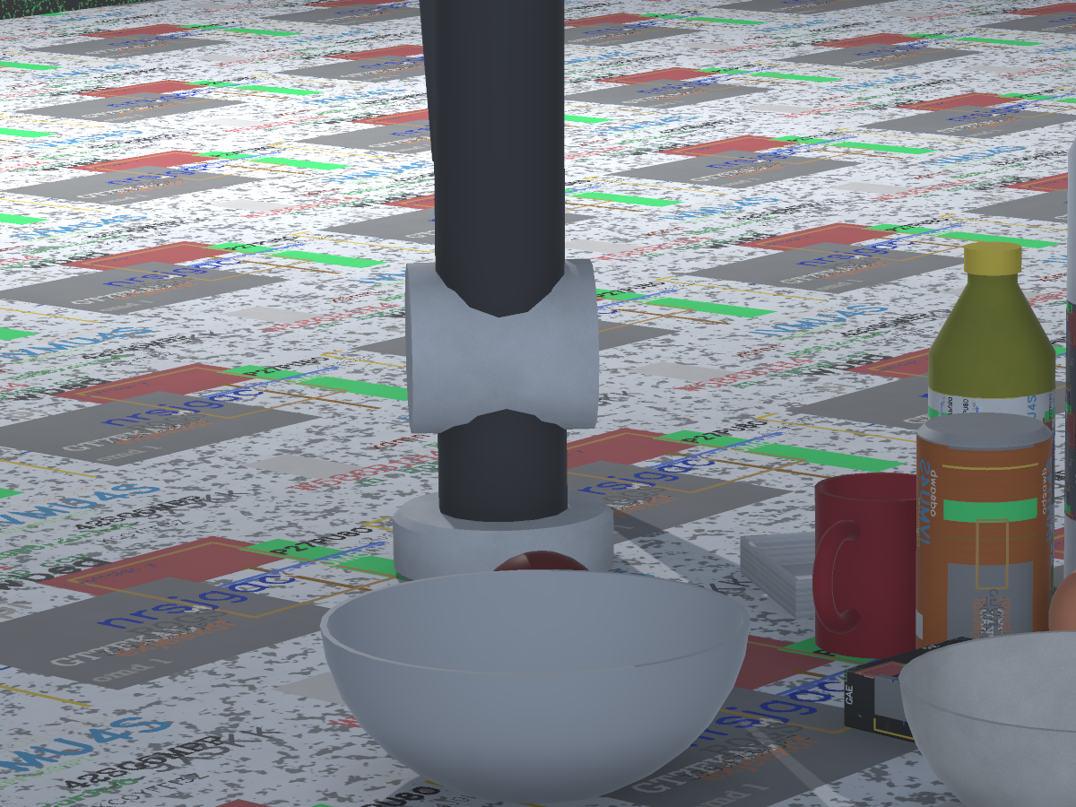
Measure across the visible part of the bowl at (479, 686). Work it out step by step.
True size ≈ 17.5 cm
Edge pixels: (337, 686), (733, 686)
Size in the image = 733 - 337 = 396 px
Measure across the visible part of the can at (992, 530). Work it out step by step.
True size ≈ 6.5 cm
Edge pixels: (917, 530), (1050, 531)
Size in the image = √((1050 - 917)² + (531 - 530)²) = 133 px
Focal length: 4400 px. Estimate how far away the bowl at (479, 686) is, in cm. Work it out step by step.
Distance from the camera = focal length × true size / size in the image = 4400 × 17.5 / 396 = 194.4 cm
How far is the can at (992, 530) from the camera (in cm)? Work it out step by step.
Distance from the camera = focal length × true size / size in the image = 4400 × 6.5 / 133 = 215.0 cm
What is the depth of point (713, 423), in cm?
277.5
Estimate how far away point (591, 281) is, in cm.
234.2
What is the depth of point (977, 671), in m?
1.97
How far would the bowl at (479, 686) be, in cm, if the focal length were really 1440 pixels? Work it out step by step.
Distance from the camera = focal length × true size / size in the image = 1440 × 17.5 / 396 = 63.6 cm
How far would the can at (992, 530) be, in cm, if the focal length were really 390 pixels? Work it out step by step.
Distance from the camera = focal length × true size / size in the image = 390 × 6.5 / 133 = 19.1 cm
